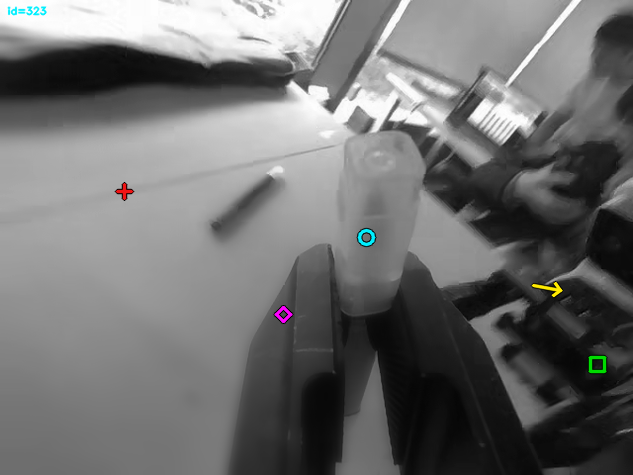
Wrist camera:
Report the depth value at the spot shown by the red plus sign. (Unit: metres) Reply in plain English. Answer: Looks like 0.298 meters.
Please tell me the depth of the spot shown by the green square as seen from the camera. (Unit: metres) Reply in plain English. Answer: Depth: 0.182 meters.
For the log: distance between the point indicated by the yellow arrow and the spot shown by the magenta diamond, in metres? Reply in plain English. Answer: The distance is about 0.183 meters.
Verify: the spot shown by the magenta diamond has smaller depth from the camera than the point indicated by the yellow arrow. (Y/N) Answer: Y
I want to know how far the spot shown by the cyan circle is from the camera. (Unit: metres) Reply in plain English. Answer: The depth is 0.068 meters.
